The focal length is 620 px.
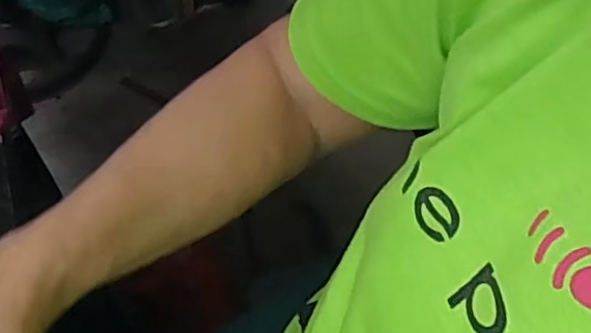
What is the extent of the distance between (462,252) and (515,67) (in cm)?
6.5

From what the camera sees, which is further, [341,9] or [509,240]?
[341,9]

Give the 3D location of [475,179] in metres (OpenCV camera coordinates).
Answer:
(0.060, 0.004, 0.223)

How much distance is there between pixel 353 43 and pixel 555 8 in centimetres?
11.5

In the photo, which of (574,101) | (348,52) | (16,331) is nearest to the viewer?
(574,101)

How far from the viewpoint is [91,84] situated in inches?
57.09

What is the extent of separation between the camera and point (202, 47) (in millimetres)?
1637

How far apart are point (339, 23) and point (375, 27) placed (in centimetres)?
2.6

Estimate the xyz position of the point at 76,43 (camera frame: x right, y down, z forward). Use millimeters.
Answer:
(-609, -342, 1646)

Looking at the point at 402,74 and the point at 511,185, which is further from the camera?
the point at 402,74

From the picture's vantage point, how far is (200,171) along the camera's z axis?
344 millimetres

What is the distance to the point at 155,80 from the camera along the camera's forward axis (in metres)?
1.524

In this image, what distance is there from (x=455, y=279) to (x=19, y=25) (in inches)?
64.60

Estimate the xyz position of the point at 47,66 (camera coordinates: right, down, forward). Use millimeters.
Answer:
(-621, -248, 1480)

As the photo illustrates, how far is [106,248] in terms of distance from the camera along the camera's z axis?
1.026 feet

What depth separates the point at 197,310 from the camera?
0.596m

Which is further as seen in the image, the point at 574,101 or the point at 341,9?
the point at 341,9

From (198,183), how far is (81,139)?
3.885 feet

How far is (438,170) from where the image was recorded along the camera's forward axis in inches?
9.29

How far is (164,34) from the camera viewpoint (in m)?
1.602

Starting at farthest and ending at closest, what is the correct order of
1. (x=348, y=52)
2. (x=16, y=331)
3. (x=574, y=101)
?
(x=348, y=52)
(x=16, y=331)
(x=574, y=101)

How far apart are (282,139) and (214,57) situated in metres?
1.303

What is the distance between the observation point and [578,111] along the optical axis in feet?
0.631
